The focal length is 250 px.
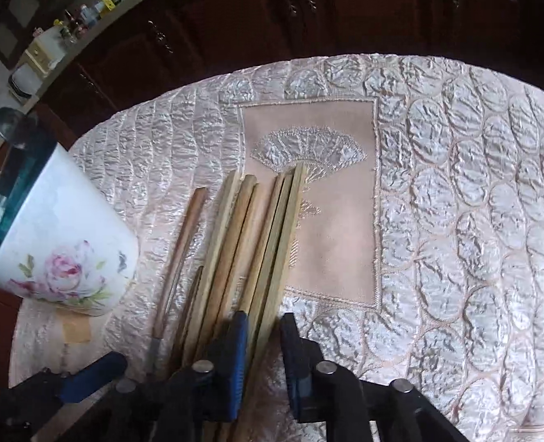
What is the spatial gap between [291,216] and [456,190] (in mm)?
108

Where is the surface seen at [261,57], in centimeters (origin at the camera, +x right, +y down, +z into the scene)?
(-2.7, -49.8, 64.9)

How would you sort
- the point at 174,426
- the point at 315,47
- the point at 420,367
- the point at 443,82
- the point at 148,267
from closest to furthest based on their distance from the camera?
the point at 174,426, the point at 420,367, the point at 443,82, the point at 148,267, the point at 315,47

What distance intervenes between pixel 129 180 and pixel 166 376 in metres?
0.196

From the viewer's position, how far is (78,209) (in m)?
0.128

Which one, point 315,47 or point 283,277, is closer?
point 283,277

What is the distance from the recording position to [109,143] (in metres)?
0.247

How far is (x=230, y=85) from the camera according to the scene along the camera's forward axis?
7.32 inches

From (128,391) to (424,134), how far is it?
19.6cm

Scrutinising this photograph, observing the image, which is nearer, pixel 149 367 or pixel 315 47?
pixel 149 367

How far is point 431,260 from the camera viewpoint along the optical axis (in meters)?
0.114

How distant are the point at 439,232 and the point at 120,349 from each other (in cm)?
22.4

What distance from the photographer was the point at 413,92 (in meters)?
0.133

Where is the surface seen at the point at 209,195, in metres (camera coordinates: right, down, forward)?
(-0.047, -0.020, 0.189)

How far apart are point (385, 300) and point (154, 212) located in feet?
0.616

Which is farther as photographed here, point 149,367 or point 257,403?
point 149,367

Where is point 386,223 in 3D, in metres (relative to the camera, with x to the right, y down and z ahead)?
(0.065, 0.000, 0.132)

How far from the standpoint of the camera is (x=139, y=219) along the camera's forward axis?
0.207m

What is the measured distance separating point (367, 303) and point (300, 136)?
118mm

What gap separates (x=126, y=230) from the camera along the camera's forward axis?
186mm

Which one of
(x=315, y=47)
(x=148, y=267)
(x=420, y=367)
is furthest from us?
(x=315, y=47)

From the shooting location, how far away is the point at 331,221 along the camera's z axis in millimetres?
144

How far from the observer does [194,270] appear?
157mm
